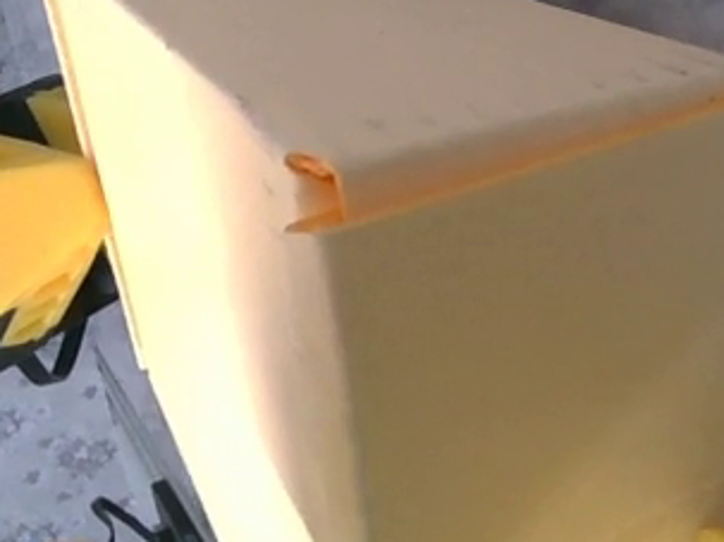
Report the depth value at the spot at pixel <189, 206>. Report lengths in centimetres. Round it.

Somewhere near 11 centimetres.

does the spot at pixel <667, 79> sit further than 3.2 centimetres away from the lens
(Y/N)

Y

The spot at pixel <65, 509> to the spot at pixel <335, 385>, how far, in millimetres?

Best guess: 832 millimetres.

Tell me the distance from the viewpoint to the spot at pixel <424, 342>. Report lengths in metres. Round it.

Around 0.07 metres.

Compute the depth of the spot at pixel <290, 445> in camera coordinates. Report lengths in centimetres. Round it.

About 9 centimetres.

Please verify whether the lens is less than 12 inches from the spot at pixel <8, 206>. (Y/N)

Y

